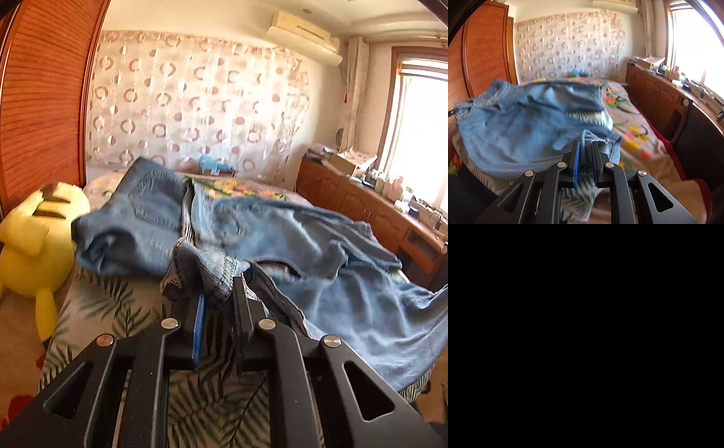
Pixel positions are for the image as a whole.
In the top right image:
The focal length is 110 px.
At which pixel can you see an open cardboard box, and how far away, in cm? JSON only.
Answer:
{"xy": [646, 63], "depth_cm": 133.9}

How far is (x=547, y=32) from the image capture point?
4.876 ft

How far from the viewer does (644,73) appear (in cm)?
135.1

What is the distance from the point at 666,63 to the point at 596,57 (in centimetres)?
130.5

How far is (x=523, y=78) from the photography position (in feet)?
6.716

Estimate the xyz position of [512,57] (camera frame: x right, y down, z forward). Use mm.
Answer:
(-1507, -1279, 1629)

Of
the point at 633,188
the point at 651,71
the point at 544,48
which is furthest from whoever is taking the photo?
the point at 544,48

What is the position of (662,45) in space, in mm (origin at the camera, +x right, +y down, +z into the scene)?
(1283, -1217, 1123)

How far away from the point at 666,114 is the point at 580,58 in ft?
5.753

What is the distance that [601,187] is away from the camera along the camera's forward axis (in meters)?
0.066

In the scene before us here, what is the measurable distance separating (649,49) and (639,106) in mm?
1086

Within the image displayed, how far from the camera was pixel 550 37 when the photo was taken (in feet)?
5.102

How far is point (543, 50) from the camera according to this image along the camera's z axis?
1.716m

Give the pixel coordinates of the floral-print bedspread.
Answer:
[637, 134]

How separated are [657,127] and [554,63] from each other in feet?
6.809

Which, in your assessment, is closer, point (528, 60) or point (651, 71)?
point (651, 71)

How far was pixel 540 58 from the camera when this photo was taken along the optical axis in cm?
181.6

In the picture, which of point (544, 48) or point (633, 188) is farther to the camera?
point (544, 48)

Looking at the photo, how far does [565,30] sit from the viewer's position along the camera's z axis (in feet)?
4.896
